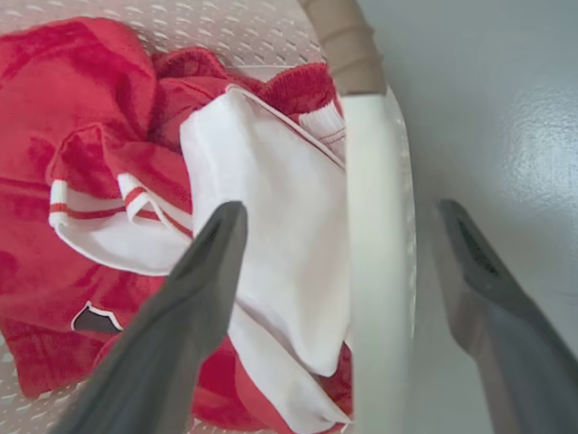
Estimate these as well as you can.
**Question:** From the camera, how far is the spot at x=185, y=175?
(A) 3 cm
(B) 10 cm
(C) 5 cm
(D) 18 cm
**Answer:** D

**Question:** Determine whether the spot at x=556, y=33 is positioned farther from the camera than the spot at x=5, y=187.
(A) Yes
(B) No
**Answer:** B

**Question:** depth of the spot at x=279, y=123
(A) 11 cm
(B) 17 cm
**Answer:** B

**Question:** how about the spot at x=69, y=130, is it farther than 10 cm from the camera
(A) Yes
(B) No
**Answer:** A

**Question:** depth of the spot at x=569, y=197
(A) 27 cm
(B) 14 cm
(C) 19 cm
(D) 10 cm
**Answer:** C

